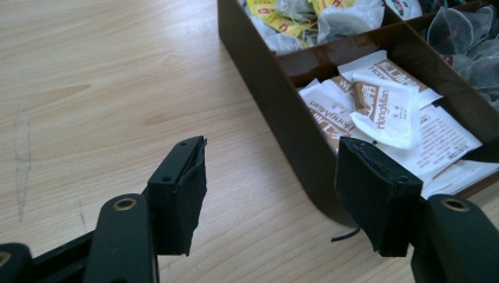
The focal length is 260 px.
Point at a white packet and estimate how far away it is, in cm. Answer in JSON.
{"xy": [373, 65], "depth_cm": 21.7}
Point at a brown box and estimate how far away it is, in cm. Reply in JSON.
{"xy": [274, 74], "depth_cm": 16.7}
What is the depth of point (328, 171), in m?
0.147
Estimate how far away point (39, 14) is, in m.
0.252
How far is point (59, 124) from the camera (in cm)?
19.8
